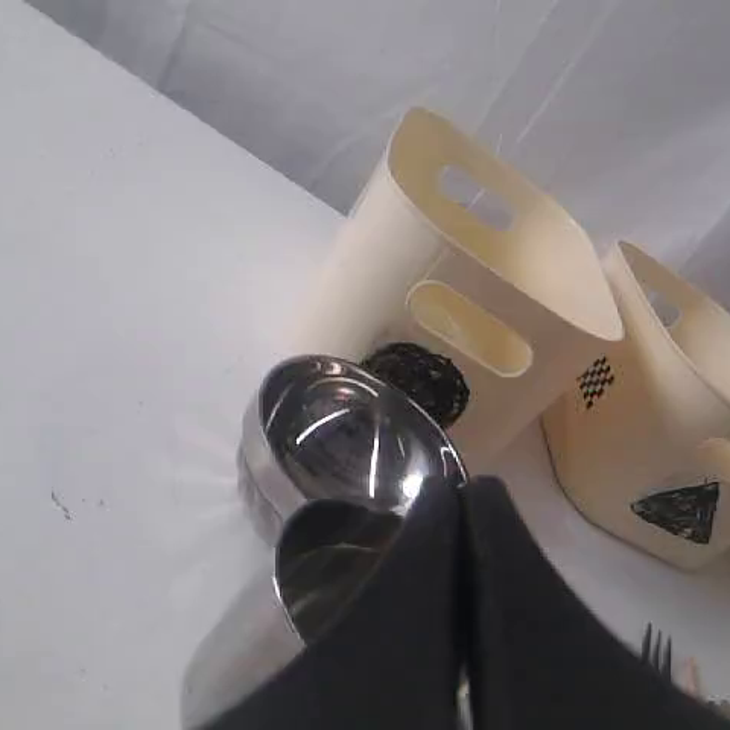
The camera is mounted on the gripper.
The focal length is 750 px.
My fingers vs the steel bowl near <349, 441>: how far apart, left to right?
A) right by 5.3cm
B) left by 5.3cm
B
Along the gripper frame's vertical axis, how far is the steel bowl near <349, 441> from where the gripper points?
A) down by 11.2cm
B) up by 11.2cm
A
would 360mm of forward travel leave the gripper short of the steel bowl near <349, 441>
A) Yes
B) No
B
